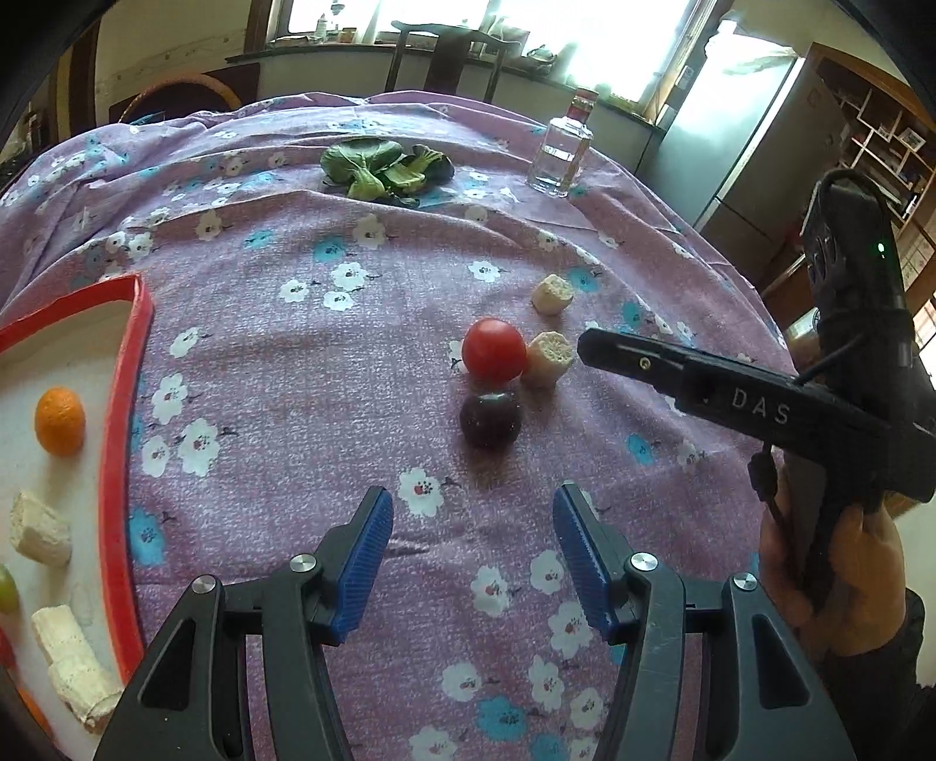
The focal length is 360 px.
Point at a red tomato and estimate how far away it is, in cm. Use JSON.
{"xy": [493, 350], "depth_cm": 17.1}
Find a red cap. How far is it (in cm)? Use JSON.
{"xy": [580, 105], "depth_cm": 27.9}
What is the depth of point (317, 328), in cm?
17.4
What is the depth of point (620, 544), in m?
0.084
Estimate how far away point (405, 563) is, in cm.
13.0
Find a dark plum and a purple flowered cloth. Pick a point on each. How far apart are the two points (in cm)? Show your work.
Dark plum: at (490, 418), depth: about 15.5 cm
Purple flowered cloth: at (293, 363), depth: about 16.3 cm
Gap across the image: about 10.0 cm
Depth gap = 16.3 - 15.5 = 0.8 cm
Distance = sqrt(gap across the image^2 + depth gap^2) = sqrt(10.0^2 + 0.8^2) = 10.0 cm
